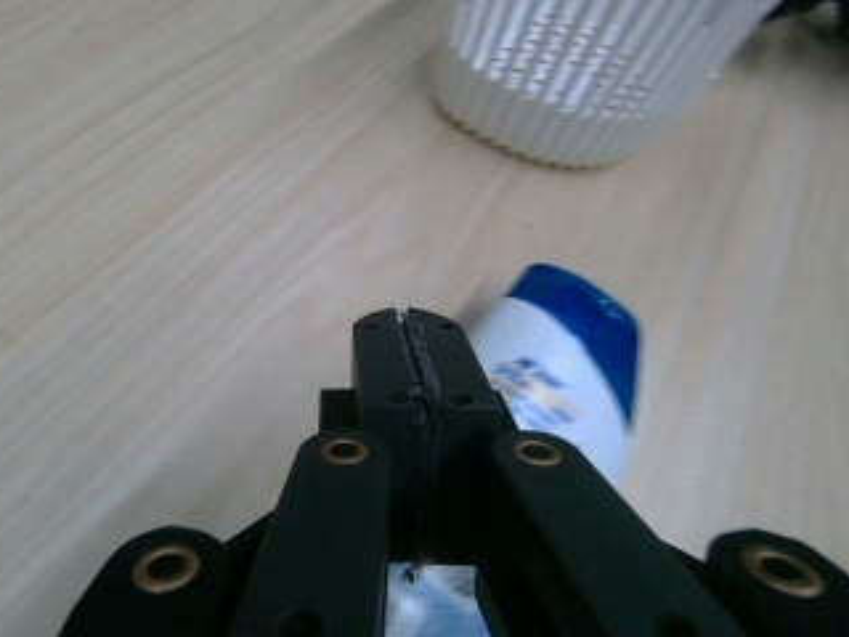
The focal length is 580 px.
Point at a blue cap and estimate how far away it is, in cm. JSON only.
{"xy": [598, 319], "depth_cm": 17.1}
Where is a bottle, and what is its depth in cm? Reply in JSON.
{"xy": [553, 338], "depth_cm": 16.3}
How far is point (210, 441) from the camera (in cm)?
16.9
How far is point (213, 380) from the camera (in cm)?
17.9
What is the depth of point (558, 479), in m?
0.065
